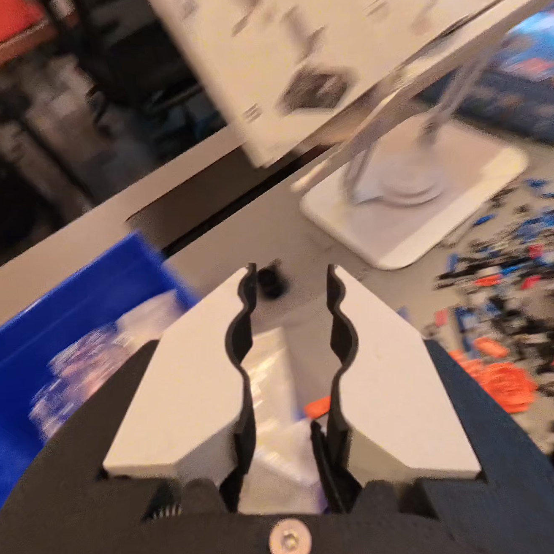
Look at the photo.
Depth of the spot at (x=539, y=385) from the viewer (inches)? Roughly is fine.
Estimated at 10in.

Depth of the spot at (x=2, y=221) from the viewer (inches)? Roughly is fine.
Estimated at 68in.

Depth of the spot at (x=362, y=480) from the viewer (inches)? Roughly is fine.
Estimated at 3in.

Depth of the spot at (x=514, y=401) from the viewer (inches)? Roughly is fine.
Estimated at 10in.

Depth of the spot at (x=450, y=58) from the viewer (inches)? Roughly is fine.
Estimated at 10in.

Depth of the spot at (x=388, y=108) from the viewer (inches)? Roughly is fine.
Estimated at 10in.

